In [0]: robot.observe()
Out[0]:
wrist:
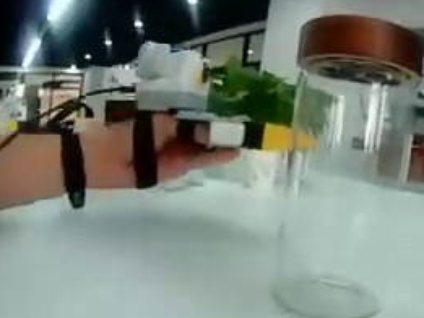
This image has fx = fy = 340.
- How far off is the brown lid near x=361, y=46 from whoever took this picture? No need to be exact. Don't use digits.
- Sixteen centimetres.
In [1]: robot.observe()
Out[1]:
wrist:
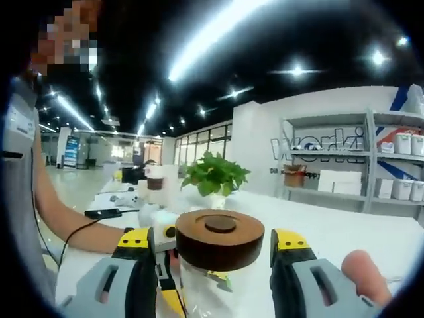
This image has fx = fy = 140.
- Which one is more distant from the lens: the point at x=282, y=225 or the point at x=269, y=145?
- The point at x=269, y=145.
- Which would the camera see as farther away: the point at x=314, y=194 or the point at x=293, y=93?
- The point at x=293, y=93.
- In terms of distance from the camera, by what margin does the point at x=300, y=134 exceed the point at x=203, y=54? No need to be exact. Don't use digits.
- Forty-one centimetres.
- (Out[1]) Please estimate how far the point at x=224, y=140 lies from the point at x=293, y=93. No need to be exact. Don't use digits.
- Two hundred eighty-three centimetres.
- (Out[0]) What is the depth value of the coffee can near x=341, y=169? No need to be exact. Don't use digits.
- Seventeen centimetres.
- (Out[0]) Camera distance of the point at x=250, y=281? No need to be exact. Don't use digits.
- Twenty-three centimetres.
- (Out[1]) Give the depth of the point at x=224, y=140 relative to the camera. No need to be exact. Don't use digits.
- Four hundred seventy-eight centimetres.
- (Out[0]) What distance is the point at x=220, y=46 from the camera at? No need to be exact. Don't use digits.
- Five hundred thirty-two centimetres.
